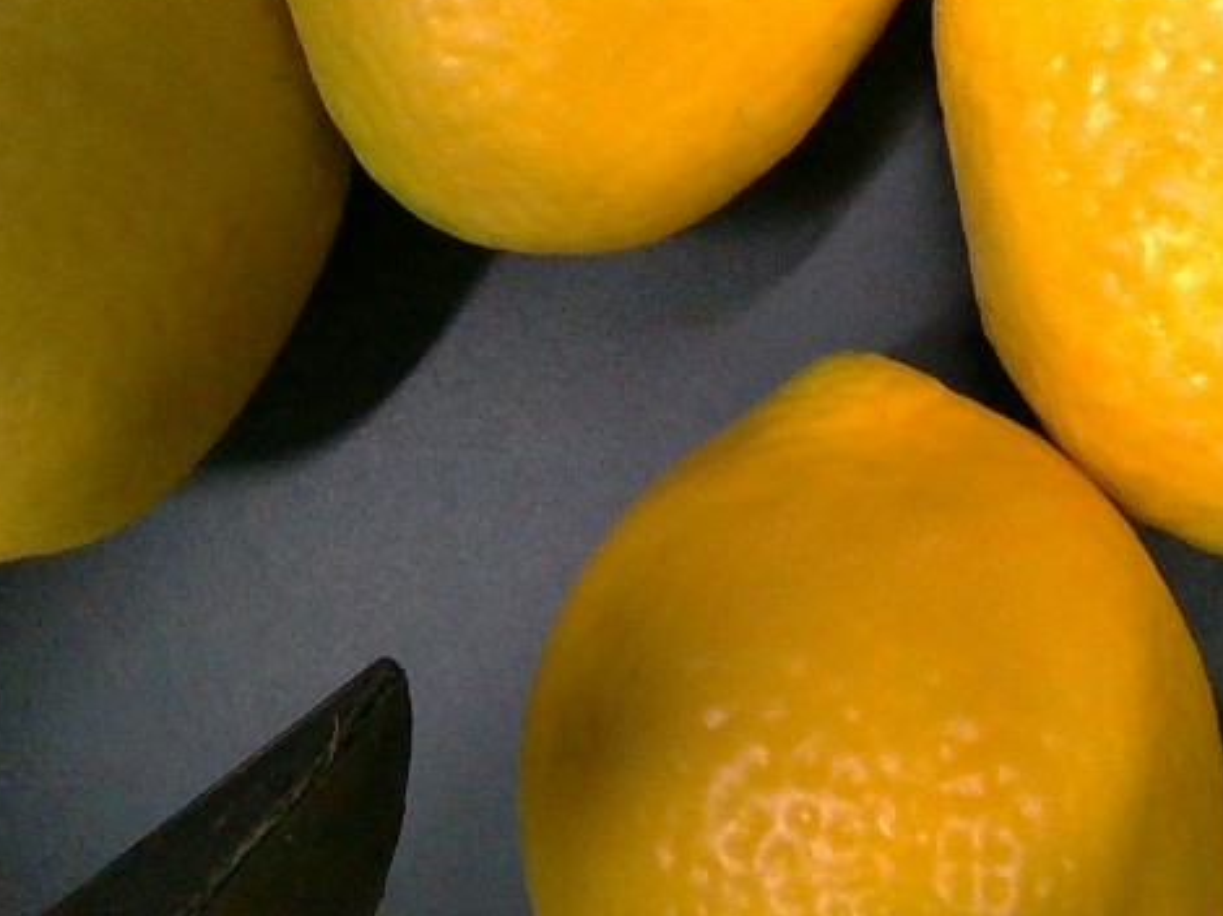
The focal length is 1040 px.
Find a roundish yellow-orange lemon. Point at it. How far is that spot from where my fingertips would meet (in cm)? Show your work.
Where the fingertips would meet: at (831, 706), depth ≈ 10.0 cm
Roundish yellow-orange lemon: at (878, 745), depth ≈ 7.1 cm
Forward = object depth - fingertip depth = 7.1 - 10.0 = -2.9 cm
Right of the fingertips ≈ 0.1 cm
Down from the fingertips ≈ -0.4 cm
Straight-line distance = √(forward² + right² + down²) = √((-2.9)² + 0.1² + (-0.4)²) = 2.9 cm
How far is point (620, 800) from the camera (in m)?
0.078
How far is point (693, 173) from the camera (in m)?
0.092
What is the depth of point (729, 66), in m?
0.085
